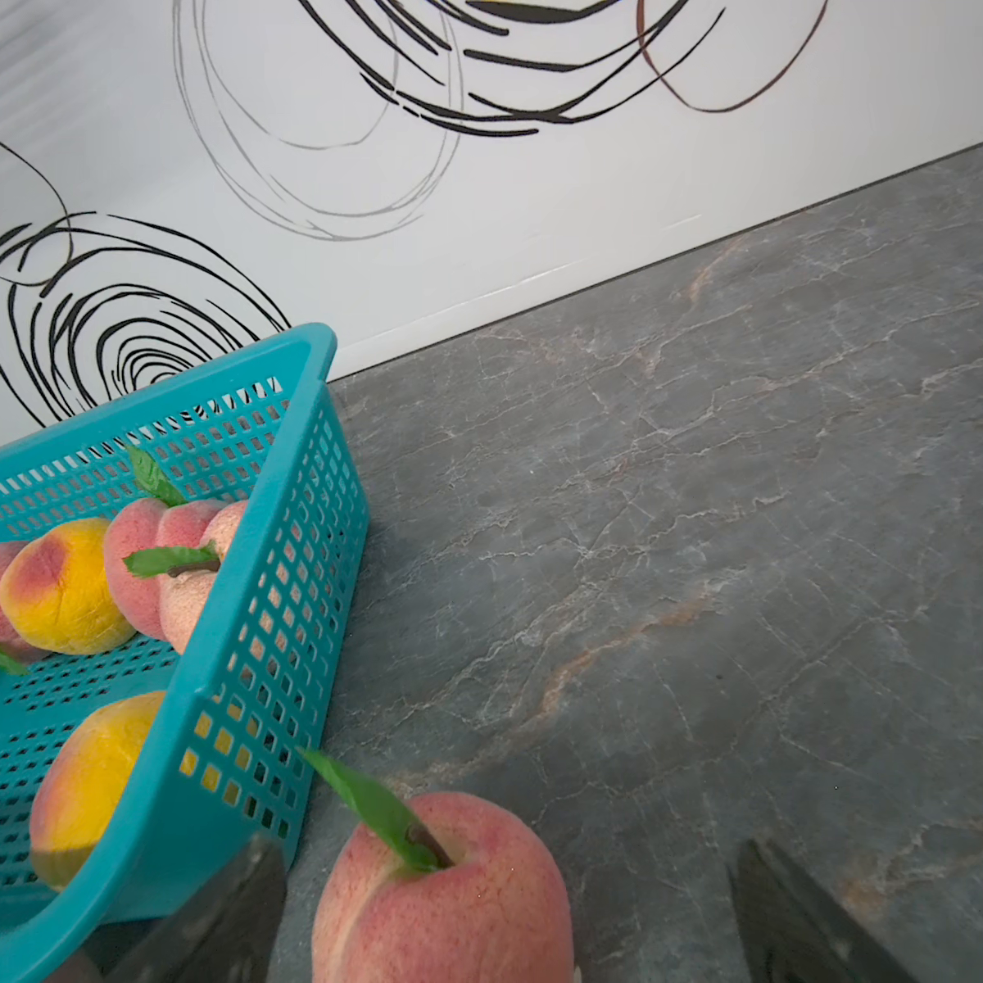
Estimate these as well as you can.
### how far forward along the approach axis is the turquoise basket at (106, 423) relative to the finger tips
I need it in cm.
25.7 centimetres.

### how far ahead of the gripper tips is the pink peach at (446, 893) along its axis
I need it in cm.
1.8 centimetres.

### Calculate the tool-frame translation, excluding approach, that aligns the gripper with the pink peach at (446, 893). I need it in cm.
Left: 1.6 centimetres, down: 5.8 centimetres.

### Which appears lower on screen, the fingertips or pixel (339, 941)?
Pixel (339, 941).

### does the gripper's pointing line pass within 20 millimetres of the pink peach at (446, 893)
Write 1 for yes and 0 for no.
0

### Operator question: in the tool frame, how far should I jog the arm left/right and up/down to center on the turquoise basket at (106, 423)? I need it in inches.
Left: 10.0 inches, down: 1.2 inches.

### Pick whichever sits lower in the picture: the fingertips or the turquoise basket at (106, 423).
The fingertips.

